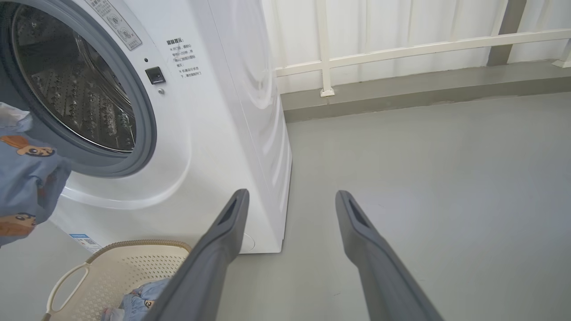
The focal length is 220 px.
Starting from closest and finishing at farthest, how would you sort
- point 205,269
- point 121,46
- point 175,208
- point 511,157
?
point 205,269
point 121,46
point 175,208
point 511,157

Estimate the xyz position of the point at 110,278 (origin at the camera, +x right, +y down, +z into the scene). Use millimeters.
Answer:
(-425, 289, 508)

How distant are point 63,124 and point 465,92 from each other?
1.410m

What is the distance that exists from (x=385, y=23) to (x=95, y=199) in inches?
48.14

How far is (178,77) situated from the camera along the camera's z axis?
0.946 feet

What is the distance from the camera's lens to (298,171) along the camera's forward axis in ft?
2.618

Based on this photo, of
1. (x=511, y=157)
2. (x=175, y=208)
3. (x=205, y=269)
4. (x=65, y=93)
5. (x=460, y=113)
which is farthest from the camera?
(x=460, y=113)

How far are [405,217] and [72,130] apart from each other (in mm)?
830

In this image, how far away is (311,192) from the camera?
70.5 cm

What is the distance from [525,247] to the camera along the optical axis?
1.444ft

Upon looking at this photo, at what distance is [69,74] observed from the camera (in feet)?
1.826

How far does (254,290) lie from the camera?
0.491 m

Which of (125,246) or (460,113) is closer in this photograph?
(125,246)

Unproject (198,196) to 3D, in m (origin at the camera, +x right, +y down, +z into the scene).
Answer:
(-0.172, 0.072, 0.426)

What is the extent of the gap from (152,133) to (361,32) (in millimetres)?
1002

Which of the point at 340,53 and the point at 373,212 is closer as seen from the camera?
the point at 373,212

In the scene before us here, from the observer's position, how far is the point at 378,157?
0.779 meters

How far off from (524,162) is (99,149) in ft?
3.762

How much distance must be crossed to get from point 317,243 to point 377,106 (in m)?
0.749

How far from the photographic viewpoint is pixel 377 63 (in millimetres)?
1120

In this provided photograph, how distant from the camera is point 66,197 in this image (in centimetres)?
46.7

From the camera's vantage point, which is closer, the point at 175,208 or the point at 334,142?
the point at 175,208

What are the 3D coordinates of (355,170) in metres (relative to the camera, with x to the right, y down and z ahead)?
(0.236, 0.039, 0.745)
